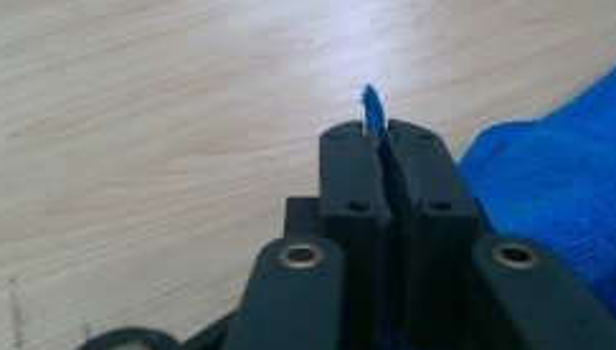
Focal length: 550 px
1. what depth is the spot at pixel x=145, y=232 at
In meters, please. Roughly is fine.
0.21 m
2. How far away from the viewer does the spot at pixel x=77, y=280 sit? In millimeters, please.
201 mm
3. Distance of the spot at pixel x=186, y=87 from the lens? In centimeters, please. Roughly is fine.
27 cm
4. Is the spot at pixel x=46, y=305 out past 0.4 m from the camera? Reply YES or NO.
NO
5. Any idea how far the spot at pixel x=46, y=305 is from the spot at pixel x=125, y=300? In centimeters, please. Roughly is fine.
3 cm
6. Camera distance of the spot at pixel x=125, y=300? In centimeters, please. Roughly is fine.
19 cm
